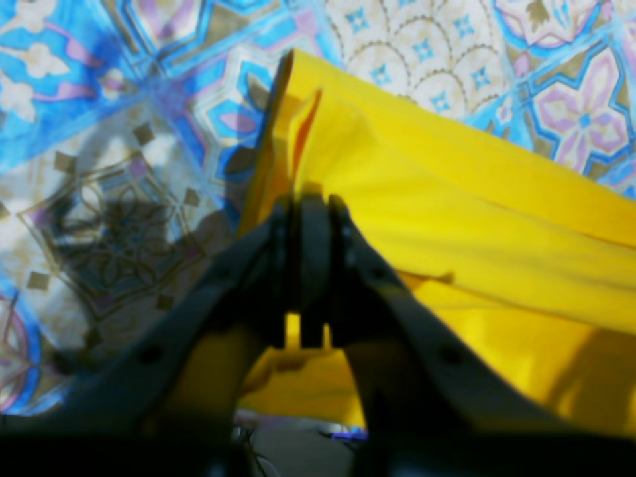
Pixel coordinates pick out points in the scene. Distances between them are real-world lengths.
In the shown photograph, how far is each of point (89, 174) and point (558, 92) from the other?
0.821 ft

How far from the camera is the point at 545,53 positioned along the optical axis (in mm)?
205

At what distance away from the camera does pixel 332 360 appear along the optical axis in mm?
183

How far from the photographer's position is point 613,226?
230 millimetres

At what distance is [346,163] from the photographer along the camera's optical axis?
0.527ft

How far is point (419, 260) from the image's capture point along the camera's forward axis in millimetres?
183

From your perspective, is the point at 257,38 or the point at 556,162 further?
the point at 556,162

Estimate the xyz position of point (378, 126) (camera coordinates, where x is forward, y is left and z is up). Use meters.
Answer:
(0.167, -0.028, 0.051)

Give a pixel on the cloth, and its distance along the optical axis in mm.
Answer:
(10, 132), 135 mm

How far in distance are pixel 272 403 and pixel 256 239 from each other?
0.373 ft

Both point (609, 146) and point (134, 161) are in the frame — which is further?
point (609, 146)

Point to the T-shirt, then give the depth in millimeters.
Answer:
(474, 218), 191 millimeters

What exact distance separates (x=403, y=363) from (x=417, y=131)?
0.135 meters

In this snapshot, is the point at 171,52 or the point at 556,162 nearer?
the point at 171,52

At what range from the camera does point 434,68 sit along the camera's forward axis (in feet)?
0.609

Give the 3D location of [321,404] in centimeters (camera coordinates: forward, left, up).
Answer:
(18.3, -0.2, -8.5)

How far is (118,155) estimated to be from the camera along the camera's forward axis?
0.146m

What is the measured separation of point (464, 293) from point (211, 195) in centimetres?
14.1

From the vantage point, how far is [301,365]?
0.587ft
